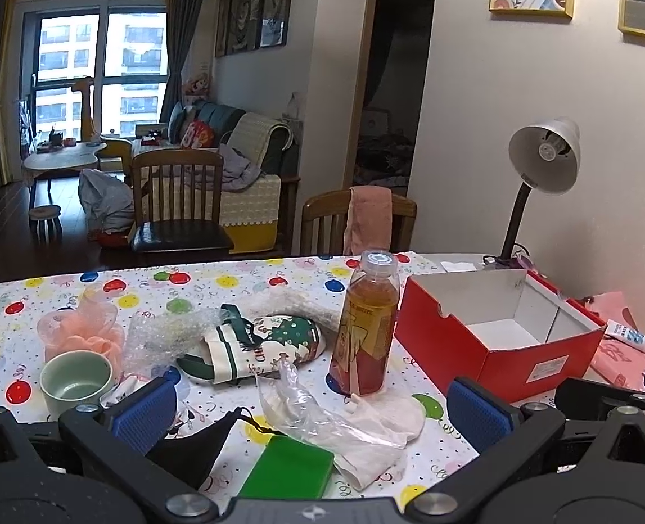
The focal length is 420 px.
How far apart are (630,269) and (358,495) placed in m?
0.778

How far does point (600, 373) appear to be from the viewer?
584 millimetres

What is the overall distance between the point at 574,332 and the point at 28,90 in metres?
5.045

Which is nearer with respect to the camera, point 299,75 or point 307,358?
point 307,358

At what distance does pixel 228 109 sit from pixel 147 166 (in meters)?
1.495

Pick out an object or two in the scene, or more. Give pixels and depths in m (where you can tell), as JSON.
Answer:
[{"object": "peach mesh puff", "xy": [84, 336]}, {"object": "balloon-print cloth", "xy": [2, 356], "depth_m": 0.461}, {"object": "green cup", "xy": [76, 387], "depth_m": 0.404}, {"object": "bubble wrap", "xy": [174, 336], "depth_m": 0.535}, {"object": "Christmas-print sock", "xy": [269, 347], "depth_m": 0.523}, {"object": "green block", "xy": [289, 468], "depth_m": 0.360}]

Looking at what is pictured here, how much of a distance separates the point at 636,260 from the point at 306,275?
723 mm

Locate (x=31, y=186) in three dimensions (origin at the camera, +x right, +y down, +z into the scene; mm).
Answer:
(-2246, -606, 2664)

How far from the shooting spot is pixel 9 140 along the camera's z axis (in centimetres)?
349.9

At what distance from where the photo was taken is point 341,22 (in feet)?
6.598

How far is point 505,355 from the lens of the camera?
0.452 m

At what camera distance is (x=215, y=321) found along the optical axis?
1.834ft

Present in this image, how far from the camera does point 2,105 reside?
10.741 ft

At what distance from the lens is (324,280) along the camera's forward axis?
0.803 m

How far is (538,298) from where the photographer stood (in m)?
0.674

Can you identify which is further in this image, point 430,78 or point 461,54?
point 430,78

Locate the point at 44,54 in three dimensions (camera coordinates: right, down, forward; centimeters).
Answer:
(-300.4, -230.1, 343.2)

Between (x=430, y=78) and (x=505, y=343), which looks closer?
(x=505, y=343)
